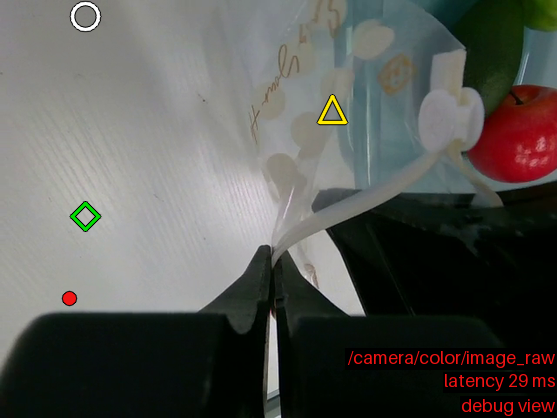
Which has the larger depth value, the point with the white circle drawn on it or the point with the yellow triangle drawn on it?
point with the yellow triangle drawn on it
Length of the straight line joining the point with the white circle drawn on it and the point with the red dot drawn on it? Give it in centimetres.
19.7
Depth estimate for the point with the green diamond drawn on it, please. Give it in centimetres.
23.8
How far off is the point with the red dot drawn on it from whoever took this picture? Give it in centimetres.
25.8
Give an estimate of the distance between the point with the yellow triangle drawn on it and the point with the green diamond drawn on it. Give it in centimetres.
20.1
